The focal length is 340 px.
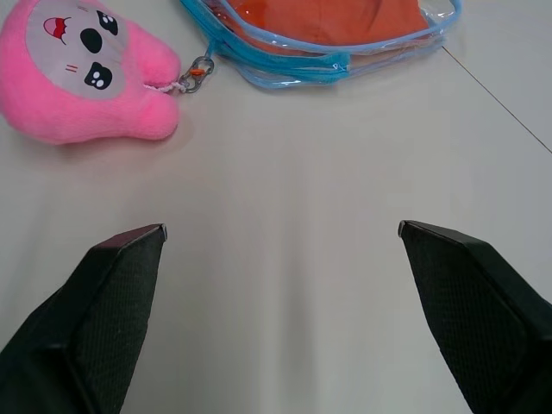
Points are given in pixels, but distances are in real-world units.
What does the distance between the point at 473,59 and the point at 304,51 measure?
0.169 m

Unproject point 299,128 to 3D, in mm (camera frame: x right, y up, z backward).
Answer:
(21, 55, -242)

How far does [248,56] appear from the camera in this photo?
237mm

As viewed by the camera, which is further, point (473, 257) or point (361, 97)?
point (361, 97)

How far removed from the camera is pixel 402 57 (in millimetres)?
280

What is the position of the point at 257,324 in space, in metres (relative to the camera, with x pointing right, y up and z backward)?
(-0.007, -0.062, -0.178)

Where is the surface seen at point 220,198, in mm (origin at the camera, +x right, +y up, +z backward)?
(-31, 4, -211)

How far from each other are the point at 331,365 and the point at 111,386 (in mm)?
129

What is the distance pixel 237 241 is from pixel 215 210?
2.4 cm

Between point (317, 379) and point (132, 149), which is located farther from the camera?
point (132, 149)

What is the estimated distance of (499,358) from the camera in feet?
0.201

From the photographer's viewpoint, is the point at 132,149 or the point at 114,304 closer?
the point at 114,304

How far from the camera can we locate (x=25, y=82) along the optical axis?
0.159 m

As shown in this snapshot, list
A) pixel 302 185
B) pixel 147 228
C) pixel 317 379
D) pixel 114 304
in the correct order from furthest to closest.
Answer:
pixel 302 185 → pixel 317 379 → pixel 147 228 → pixel 114 304

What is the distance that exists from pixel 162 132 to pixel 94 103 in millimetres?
41

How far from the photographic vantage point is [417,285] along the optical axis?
0.094 m

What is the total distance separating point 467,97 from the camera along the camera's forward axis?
273 mm

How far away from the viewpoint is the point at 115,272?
68 millimetres

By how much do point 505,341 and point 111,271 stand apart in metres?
0.075

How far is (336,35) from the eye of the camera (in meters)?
0.254

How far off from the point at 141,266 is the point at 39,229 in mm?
150

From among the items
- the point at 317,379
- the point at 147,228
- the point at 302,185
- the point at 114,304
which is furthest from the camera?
the point at 302,185

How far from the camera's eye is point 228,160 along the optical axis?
0.225 meters
